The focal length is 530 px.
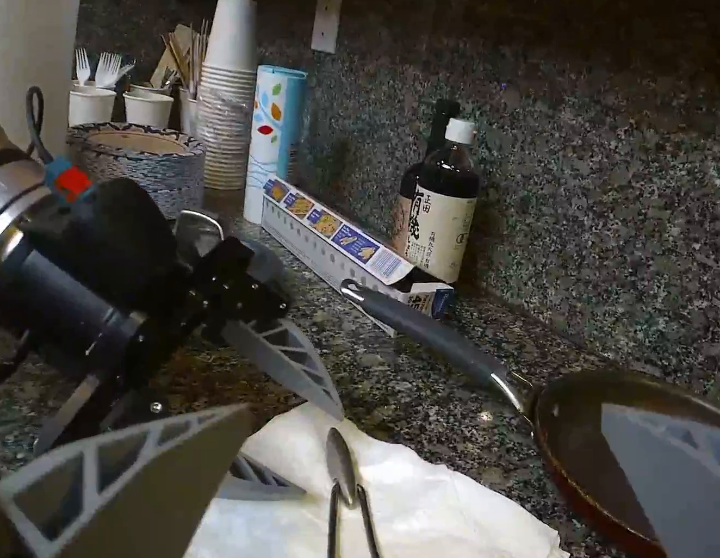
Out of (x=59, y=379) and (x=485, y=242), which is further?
(x=485, y=242)

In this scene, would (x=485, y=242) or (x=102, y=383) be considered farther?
(x=485, y=242)

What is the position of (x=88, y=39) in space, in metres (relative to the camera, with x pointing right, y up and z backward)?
(-0.549, 0.474, -1.029)

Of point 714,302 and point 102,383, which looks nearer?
point 102,383

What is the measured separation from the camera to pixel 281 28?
0.966 m

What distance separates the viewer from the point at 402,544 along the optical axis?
24.2 cm

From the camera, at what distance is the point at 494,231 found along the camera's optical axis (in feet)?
2.088

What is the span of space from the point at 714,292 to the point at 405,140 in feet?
1.483

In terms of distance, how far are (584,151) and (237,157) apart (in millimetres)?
544

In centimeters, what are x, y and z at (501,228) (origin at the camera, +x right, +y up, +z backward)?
(16.8, 6.1, -62.5)

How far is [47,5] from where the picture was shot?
0.486m

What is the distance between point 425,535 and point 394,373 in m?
0.219

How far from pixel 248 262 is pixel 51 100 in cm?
38.8

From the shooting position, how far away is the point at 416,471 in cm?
28.5

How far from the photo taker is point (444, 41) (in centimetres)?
66.1

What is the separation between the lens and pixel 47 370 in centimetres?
39.4

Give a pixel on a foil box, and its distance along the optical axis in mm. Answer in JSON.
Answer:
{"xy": [342, 248], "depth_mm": 559}

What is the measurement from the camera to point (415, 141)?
727 mm
